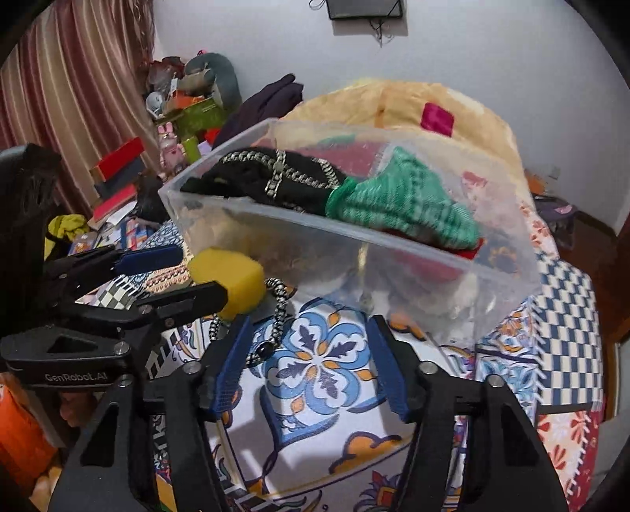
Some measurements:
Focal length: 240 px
The spot at pixel column 317, row 182 is how far from the camera?
=> 0.151 meters.
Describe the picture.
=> A black gripper with blue-lined fingers reaches over a colorful patterned tablecloth toward a clear plastic container of fabric items, with a cluttered room behind.
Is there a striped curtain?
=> Yes, there is.
Which of these two is further from the camera: the yellow sponge at column 228, row 276, the spot at pixel column 323, row 85?
=> The spot at pixel column 323, row 85.
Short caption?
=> Robot gripper at a patterned table
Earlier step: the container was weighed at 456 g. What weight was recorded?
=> The recorded weight was 456 g.
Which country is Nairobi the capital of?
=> Kenya
